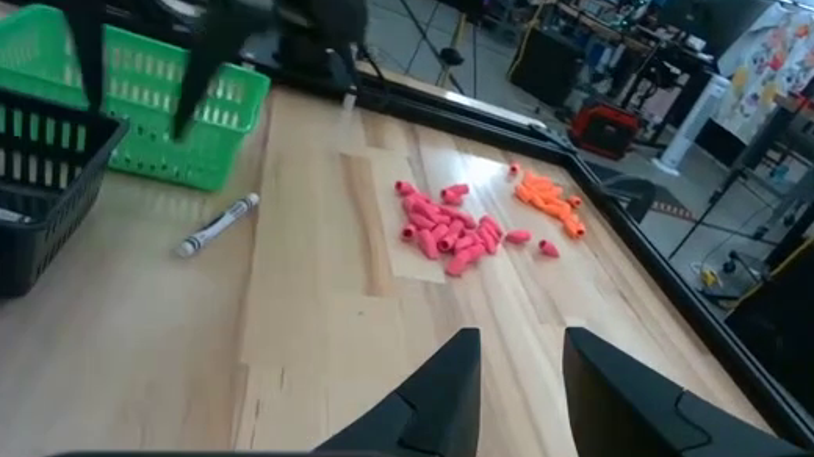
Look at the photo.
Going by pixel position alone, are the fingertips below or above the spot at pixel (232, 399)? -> above
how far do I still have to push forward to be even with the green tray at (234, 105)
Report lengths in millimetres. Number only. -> 300
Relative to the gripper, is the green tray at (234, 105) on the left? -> yes
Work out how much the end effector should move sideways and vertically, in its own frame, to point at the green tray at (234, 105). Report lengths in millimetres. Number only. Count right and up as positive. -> [-196, 29]
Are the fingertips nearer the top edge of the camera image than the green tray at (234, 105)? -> no
